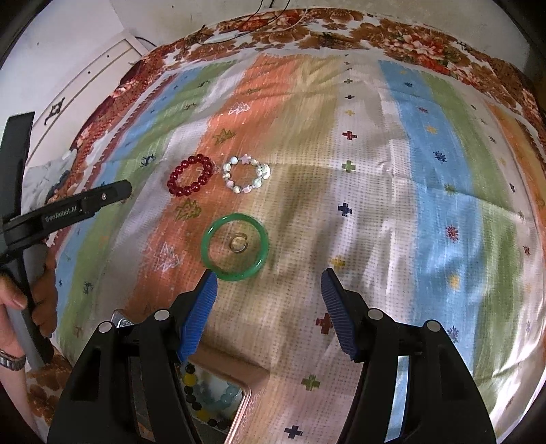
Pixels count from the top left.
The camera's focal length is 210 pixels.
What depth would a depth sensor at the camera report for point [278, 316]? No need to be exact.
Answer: 185 millimetres
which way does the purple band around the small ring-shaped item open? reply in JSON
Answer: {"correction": "the band around the small ring-shaped item is dark green, not purple", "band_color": "dark green"}
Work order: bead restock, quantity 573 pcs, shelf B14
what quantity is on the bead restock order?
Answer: The order is for 573 pcs.
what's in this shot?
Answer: A striped, patterned cloth with a few beaded loops and a green band on it, an open container of beads at the lower left, and black gripper jaws at the edges of the view.
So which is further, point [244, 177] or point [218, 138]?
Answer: point [218, 138]
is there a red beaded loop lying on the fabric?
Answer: Yes, toward the upper left.
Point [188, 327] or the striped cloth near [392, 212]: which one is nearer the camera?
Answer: point [188, 327]
